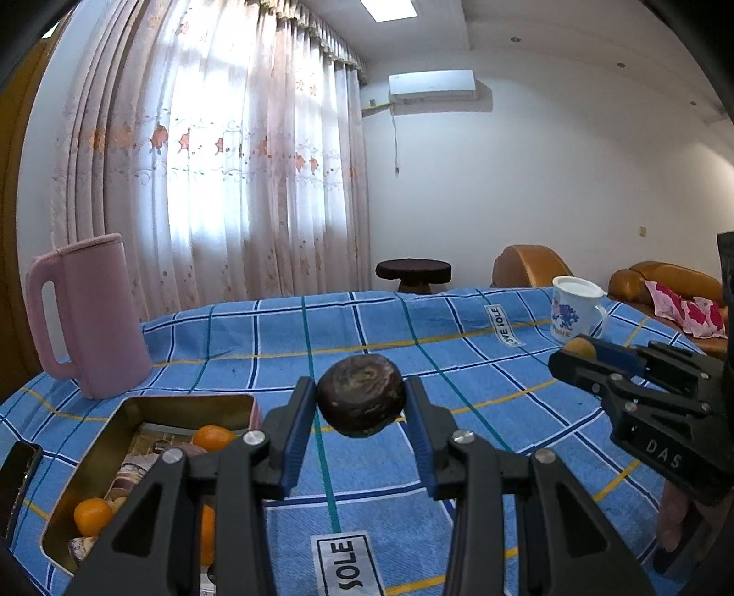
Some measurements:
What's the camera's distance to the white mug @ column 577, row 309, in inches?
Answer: ~13.5 in
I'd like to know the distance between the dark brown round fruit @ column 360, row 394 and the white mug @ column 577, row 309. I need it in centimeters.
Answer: ~41.8 cm
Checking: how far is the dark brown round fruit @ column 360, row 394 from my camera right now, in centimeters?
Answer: ~10.9 cm
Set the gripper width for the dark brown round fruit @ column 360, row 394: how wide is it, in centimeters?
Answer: ~3.6 cm
